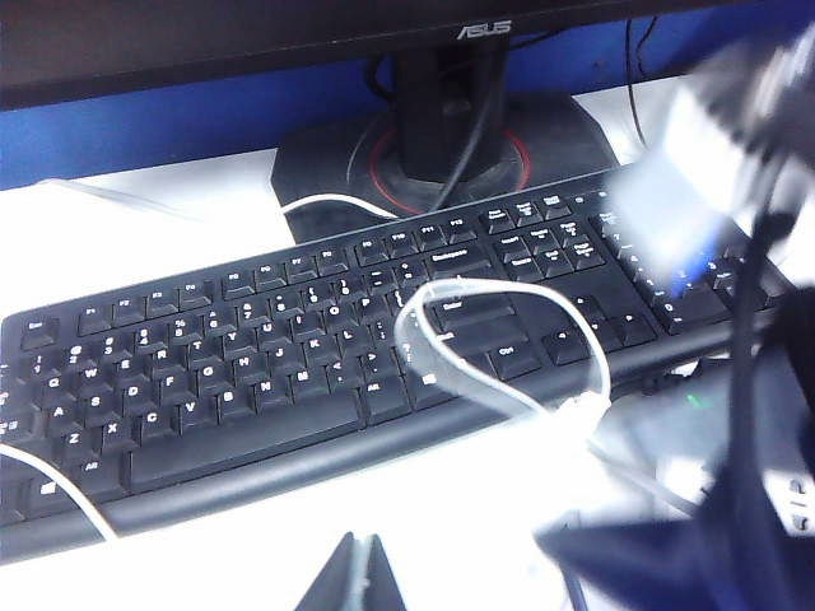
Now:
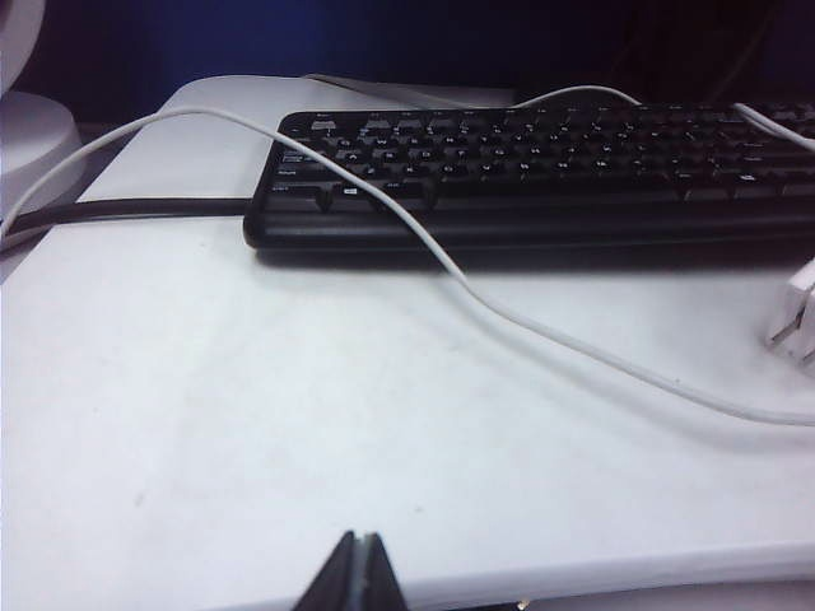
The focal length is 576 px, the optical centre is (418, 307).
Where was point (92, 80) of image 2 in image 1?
out of view
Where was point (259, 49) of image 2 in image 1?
out of view
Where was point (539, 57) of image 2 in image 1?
[298, 101]
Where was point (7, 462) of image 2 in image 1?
out of view
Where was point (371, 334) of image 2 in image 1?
out of view
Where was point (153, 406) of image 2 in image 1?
out of view
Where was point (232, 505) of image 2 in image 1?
out of view
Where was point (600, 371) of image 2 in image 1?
out of view
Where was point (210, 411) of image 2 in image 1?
out of view
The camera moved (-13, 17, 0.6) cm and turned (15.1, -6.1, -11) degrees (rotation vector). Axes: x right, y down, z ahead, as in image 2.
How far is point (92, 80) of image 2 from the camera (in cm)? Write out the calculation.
Same point in image 1: out of view, so can't triangulate
Depth by eye ≈ 51.2 cm
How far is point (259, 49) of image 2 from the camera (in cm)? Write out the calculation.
Same point in image 1: out of view, so can't triangulate
Depth by eye ≈ 50.4 cm
